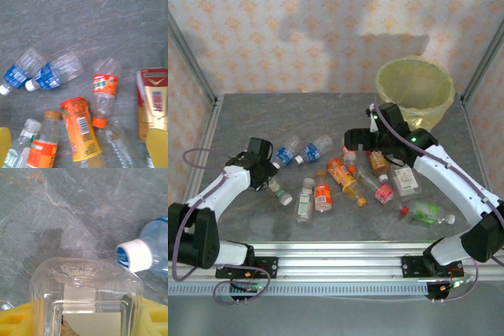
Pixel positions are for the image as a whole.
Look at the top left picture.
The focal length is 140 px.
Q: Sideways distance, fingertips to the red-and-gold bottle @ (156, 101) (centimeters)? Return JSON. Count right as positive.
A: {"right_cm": 14.1}
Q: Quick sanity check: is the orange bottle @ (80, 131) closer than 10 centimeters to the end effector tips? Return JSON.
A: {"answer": false}
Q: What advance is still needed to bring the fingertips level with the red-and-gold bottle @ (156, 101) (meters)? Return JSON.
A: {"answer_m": 0.136}
